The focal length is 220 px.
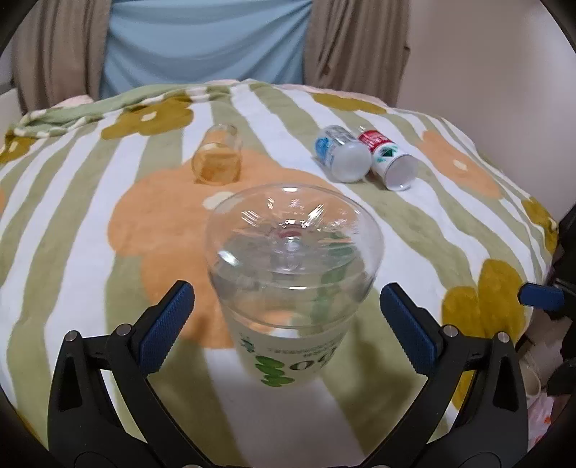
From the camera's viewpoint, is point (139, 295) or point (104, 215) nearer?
point (139, 295)

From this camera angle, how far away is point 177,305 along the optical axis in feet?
0.286

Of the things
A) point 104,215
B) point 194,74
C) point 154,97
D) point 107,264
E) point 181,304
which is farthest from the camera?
point 194,74

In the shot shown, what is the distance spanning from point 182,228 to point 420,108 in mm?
1407

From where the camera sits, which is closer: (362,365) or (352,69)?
(362,365)

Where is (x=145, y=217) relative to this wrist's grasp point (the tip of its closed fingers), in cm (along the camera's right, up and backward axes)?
(-14.9, 3.9, -6.8)

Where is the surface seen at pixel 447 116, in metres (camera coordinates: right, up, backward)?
(0.863, 0.570, -0.869)

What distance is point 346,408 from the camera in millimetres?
100

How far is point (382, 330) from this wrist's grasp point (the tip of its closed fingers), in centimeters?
8.7

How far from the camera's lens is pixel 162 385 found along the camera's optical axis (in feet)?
0.313

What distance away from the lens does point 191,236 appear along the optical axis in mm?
184

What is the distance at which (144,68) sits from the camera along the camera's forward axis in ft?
2.223

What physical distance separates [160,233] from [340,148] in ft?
0.762

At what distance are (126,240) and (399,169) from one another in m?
0.344

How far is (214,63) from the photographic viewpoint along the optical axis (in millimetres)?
810

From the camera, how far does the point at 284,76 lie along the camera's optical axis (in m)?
1.019

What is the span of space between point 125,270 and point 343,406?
0.196 meters

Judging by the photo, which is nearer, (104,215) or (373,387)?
(373,387)

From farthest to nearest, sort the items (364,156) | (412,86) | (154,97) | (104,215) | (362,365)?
(412,86) → (154,97) → (364,156) → (104,215) → (362,365)

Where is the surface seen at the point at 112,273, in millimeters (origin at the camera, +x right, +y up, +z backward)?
(-150, -45, -142)

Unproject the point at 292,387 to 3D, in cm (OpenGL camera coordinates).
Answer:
(0.3, -10.4, -11.0)

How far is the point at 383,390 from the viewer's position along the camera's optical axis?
10.7 cm

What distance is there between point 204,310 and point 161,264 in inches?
2.19

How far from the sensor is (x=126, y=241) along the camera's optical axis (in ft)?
0.562

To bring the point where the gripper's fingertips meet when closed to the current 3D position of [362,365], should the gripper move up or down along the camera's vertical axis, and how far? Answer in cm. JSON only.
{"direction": "down", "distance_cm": 6.4}

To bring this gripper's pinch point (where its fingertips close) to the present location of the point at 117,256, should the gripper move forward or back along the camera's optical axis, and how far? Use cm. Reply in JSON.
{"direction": "forward", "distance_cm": 2.6}

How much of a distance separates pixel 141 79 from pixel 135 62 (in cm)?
10.1
